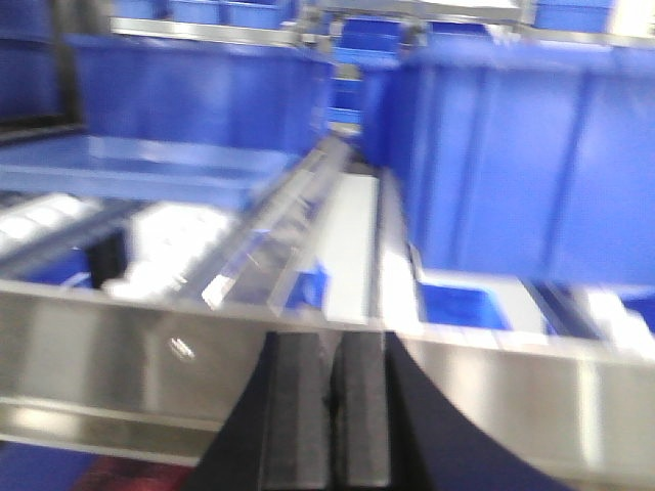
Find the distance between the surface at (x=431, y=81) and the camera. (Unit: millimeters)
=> Somewhere near 361 millimeters.
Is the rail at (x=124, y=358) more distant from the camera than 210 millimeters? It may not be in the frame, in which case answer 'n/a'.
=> Yes.
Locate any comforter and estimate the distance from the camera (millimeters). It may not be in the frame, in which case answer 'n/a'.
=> n/a
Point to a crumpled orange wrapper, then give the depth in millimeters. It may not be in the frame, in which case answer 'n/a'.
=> n/a
